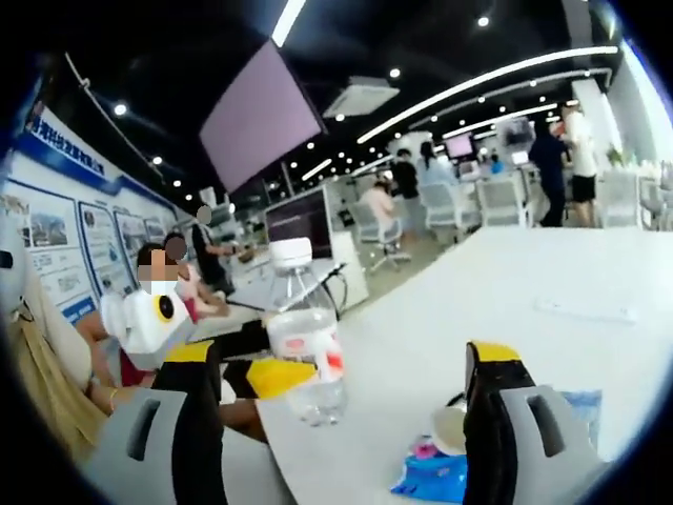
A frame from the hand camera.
**Do you think point (431, 203) or point (506, 332) is closer to the camera?**
point (506, 332)

**Which is further off, point (373, 437) or point (245, 78)?**
point (245, 78)

**Between point (325, 231) and point (506, 332), how far is it? In inches, please. Round it.**
about 22 in

**Give me the range from the camera to point (462, 227). In inches, please. Round it.**
about 84 in

**Point (529, 209) — depth? In inches, please. Round it.**
about 63 in

**How far back from the lens is point (325, 231)? In inches, please. Round it.**
about 26 in

